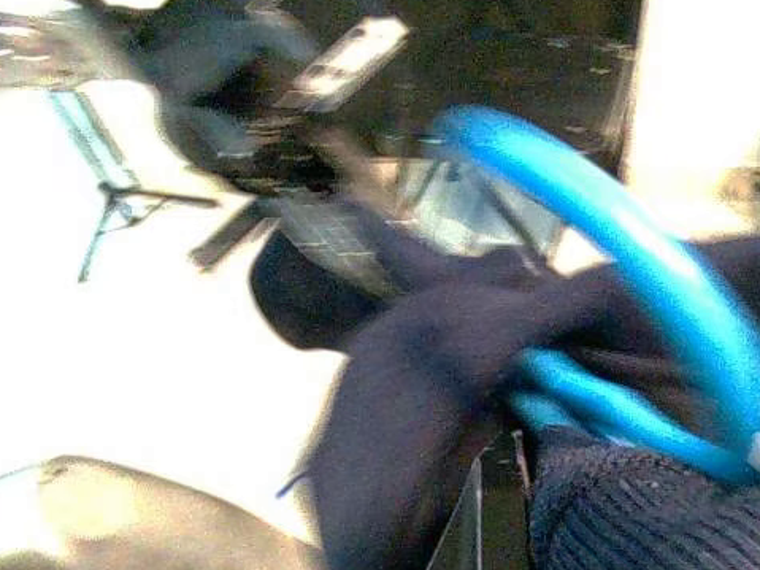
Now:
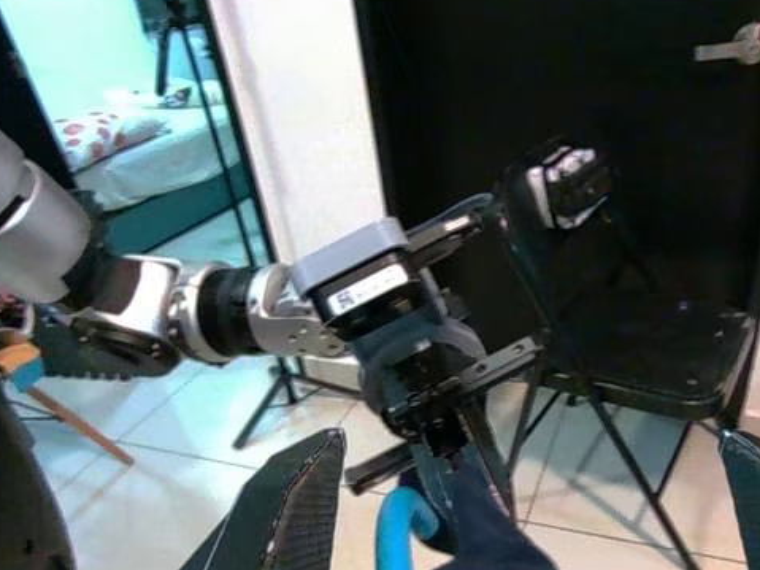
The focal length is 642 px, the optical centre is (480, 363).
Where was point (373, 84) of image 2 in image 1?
out of view
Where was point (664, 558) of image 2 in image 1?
hidden
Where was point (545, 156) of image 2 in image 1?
out of view
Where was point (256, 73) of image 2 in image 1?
out of view
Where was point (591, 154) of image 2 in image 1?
out of view
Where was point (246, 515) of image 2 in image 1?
on the gripper
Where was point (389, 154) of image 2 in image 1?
out of view
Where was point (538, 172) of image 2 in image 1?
out of view
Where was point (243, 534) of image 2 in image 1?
on the gripper
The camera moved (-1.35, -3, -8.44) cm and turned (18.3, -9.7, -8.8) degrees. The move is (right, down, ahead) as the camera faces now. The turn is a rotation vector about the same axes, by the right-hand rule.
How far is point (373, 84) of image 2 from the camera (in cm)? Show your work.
In image 1: out of view, so can't triangulate
Estimated depth ≈ 120.3 cm
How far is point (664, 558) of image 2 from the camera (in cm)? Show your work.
In image 1: hidden, so can't triangulate
Estimated depth ≈ 118.6 cm
